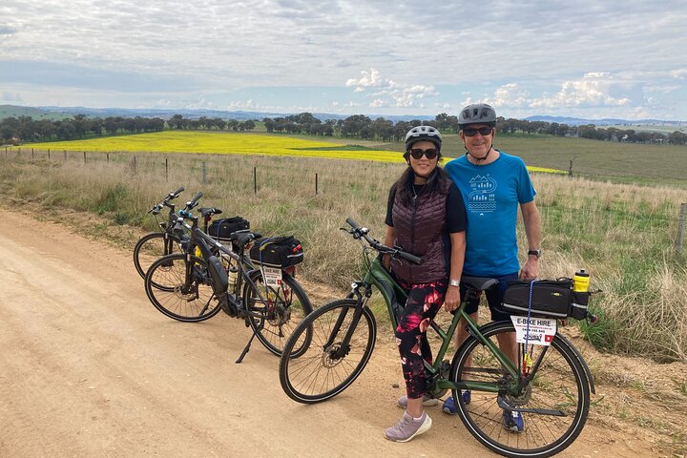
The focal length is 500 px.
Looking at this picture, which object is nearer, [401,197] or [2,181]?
[401,197]

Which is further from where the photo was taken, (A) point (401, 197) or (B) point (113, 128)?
(B) point (113, 128)

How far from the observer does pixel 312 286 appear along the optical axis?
6375 mm

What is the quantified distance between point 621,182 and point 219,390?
33.7 m

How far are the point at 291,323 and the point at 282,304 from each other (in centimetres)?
57

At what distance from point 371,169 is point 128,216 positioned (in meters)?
16.5

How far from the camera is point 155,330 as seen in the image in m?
4.79

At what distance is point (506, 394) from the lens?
303 centimetres

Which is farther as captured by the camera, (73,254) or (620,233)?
(620,233)

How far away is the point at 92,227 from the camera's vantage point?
9.52 meters

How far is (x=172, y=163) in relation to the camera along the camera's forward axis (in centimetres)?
2802

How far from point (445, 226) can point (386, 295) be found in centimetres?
62

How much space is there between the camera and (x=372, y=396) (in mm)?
3641

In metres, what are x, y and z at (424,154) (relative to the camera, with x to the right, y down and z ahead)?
(0.48, -0.45, 2.97)

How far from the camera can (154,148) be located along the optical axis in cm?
4500

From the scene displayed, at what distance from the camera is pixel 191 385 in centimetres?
370

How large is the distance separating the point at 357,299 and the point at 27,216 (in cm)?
1022

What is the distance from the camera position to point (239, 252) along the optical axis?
14.9ft

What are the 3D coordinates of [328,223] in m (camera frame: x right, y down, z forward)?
(-0.25, -0.09, 8.27)

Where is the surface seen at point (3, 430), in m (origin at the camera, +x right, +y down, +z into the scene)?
(-2.10, 1.24, 3.07)

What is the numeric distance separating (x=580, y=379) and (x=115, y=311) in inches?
175

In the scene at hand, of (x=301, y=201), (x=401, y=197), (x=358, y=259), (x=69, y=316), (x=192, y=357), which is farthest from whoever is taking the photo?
(x=301, y=201)

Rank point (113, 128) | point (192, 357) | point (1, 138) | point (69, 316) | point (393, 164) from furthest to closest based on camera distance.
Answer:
point (113, 128) > point (1, 138) > point (393, 164) > point (69, 316) > point (192, 357)
